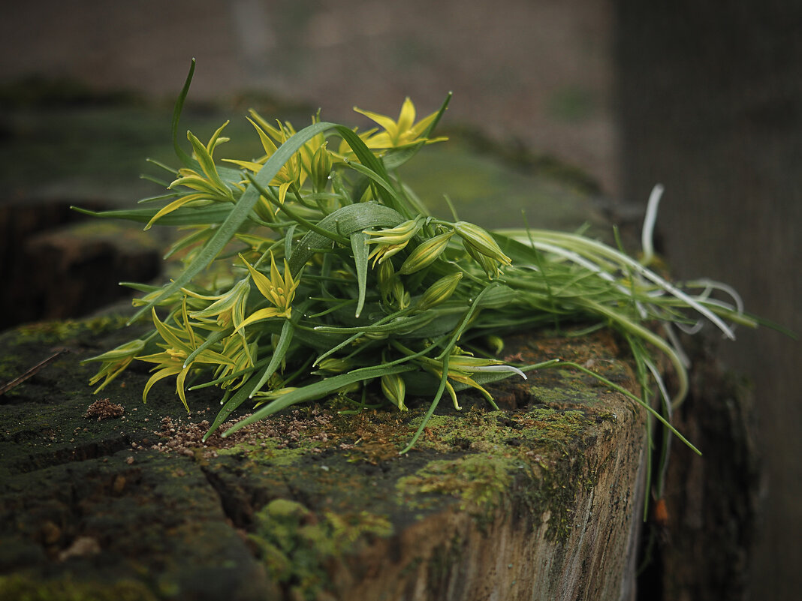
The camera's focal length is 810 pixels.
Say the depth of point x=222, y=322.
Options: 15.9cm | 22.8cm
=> 22.8cm
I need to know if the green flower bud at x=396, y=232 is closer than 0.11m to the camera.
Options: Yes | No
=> No
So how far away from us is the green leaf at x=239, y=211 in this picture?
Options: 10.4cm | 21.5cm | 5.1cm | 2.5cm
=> 21.5cm
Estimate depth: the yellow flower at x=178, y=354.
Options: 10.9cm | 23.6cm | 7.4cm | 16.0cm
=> 23.6cm
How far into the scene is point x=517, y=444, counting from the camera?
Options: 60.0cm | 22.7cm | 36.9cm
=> 22.7cm
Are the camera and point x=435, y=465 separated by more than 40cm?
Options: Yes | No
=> No
